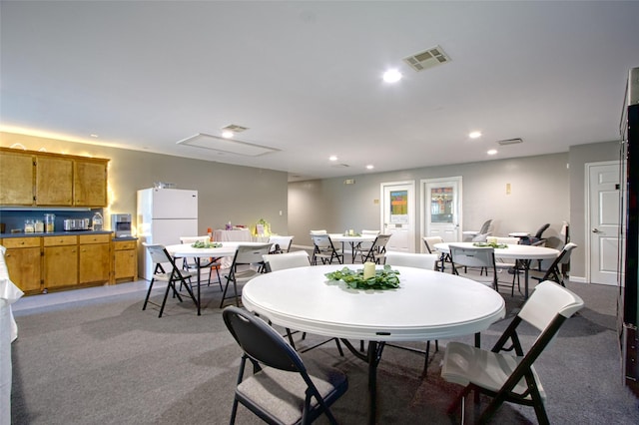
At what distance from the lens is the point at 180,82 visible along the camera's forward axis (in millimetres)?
2801

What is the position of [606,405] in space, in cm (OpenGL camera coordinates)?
(178, -120, -181)

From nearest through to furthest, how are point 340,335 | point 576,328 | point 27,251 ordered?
point 340,335 < point 576,328 < point 27,251

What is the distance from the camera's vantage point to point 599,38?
210 cm

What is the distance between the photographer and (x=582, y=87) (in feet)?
9.56

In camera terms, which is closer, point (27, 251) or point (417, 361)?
point (417, 361)

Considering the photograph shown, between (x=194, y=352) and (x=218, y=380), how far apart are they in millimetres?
544

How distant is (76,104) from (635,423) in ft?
17.8

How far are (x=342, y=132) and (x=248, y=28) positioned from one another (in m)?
2.61

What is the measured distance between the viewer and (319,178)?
10.1 m

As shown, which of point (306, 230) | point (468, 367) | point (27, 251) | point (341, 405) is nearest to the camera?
point (468, 367)

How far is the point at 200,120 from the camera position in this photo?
390 centimetres

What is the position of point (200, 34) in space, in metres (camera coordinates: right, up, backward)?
(-0.85, 1.27, -2.08)

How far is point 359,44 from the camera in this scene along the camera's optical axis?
7.18 ft

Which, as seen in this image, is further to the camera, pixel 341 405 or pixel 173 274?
pixel 173 274

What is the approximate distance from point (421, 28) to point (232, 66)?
5.06 ft

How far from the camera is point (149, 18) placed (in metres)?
1.91

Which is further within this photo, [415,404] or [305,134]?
[305,134]

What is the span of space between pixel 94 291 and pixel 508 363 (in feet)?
17.8

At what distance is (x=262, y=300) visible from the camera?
1.39 metres

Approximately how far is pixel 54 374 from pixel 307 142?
4.20 m

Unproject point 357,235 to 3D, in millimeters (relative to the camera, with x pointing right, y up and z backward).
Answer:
(755, -461, -5734)

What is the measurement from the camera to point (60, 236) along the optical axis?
14.7ft
